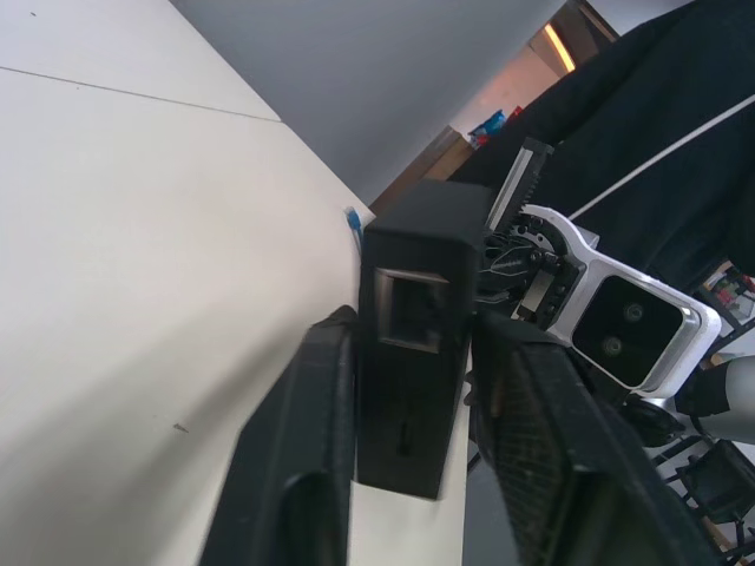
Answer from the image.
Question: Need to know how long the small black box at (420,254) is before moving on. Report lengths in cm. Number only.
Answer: 7.2

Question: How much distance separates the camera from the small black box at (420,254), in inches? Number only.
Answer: 3.2

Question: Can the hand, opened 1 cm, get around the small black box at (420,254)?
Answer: No.

